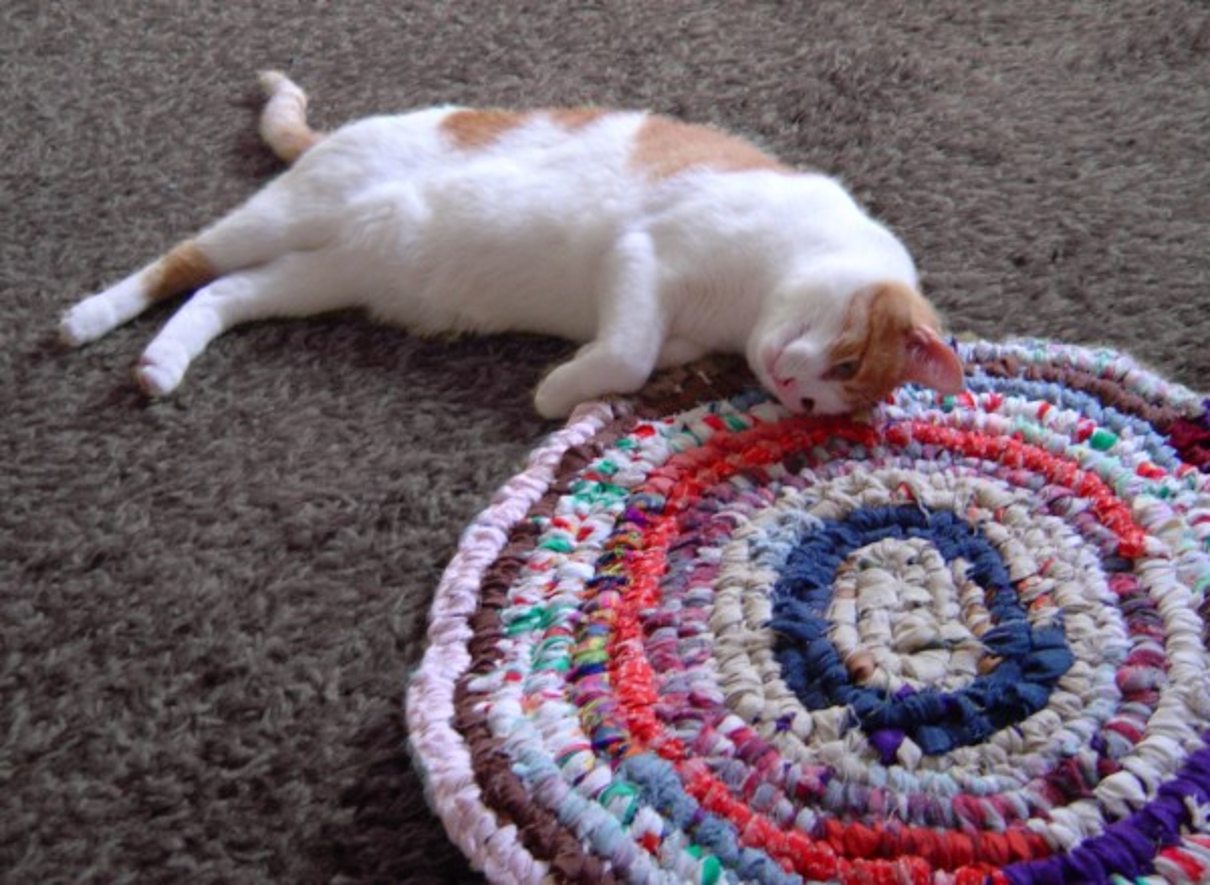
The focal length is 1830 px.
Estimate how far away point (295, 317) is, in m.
1.290
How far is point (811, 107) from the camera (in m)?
1.449
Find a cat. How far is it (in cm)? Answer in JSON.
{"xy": [551, 253], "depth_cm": 125.7}
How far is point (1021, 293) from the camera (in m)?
1.278
